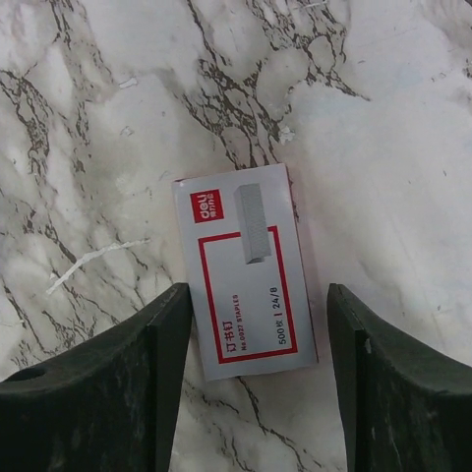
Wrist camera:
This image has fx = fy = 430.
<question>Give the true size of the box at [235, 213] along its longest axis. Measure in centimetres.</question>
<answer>Tip to tip, the box at [235, 213] measures about 6.8 cm.</answer>
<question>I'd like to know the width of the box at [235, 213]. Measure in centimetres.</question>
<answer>Width-wise, the box at [235, 213] comes in at 3.8 cm.</answer>
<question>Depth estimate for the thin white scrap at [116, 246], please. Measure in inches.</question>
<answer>The distance between the lens and the thin white scrap at [116, 246] is 6.1 in.</answer>
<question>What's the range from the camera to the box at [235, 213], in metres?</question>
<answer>Along the camera's viewing axis, the box at [235, 213] is 0.142 m out.</answer>
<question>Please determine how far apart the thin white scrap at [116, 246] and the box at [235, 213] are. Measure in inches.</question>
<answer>Straight-line distance, the thin white scrap at [116, 246] to the box at [235, 213]: 1.9 in.</answer>
